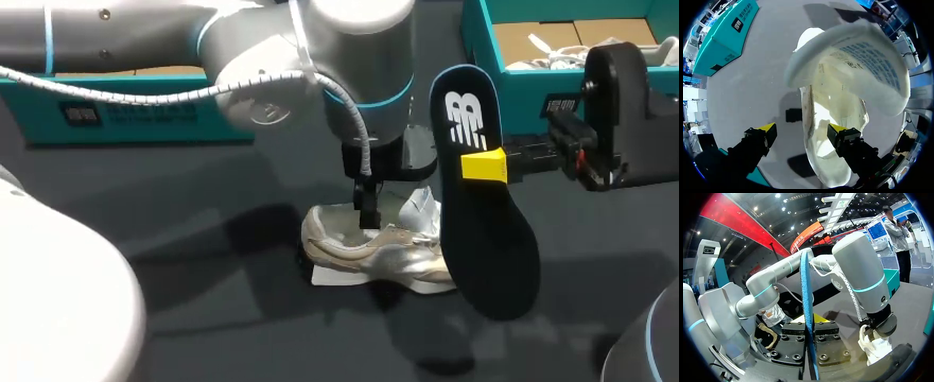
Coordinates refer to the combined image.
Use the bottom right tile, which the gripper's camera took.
Taking depth into account, what's the distance between the point at (824,296) and the point at (868,259)? (Unit: centimetres) Round it. -> 276
Looking at this photo, would you say the point at (820,219) is nearer to the camera than the point at (824,296)? True or false? -> False.
Depth-wise, the point at (833,288) or the point at (868,259): which comes first? -> point at (868,259)
Find the real distance, not the image one, between the point at (820,219) and the point at (833,288). (Unit: centimetres) Round it. -> 561
